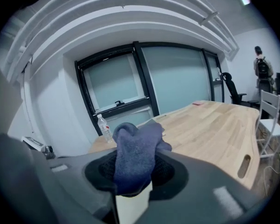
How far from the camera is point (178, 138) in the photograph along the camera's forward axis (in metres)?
0.35

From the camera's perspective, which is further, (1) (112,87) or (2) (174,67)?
(2) (174,67)

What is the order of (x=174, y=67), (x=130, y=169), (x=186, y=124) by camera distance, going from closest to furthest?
(x=130, y=169), (x=186, y=124), (x=174, y=67)

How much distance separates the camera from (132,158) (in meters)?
0.08

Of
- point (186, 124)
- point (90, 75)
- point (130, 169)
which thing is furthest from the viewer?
point (90, 75)

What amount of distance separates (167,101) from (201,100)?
969mm

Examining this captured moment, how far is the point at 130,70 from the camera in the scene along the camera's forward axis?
931mm

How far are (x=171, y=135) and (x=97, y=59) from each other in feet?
3.96

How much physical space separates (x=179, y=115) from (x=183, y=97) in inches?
30.23

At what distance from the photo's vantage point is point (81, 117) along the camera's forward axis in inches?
25.78

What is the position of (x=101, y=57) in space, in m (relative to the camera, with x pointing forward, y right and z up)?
(0.739, -0.516, 0.763)

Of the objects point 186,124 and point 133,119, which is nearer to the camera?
point 186,124

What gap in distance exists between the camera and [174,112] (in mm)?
726

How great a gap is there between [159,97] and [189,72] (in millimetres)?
871

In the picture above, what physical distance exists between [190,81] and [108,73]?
4.784 ft

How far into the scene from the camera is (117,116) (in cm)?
101.1

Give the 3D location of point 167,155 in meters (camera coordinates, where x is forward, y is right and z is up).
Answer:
(0.073, 0.033, -0.052)

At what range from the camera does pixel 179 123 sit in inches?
19.15

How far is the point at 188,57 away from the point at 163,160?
6.044ft

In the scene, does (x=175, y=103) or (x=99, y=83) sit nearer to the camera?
(x=99, y=83)

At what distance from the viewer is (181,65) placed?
106.0 centimetres

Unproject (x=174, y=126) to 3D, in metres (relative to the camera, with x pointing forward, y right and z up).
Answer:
(0.462, 0.247, -0.104)

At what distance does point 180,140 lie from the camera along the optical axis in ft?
1.07
